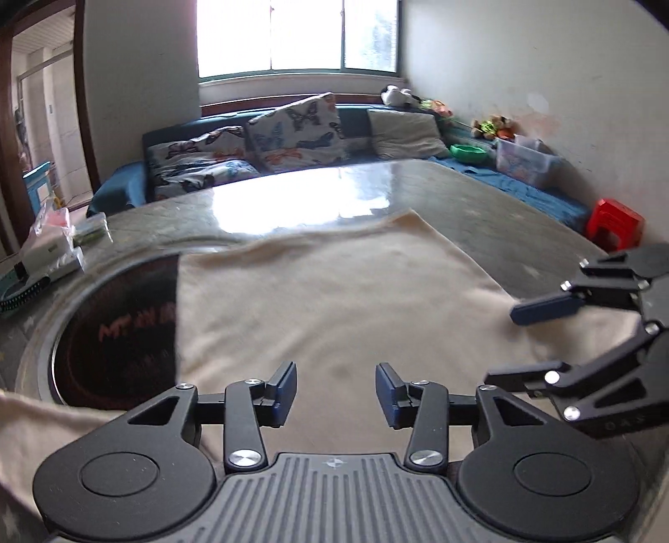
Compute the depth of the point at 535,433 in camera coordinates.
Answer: Approximately 62 millimetres.
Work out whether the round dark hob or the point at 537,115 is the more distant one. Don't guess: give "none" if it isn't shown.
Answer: The point at 537,115.
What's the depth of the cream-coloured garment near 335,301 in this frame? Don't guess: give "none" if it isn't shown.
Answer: Approximately 258 millimetres.
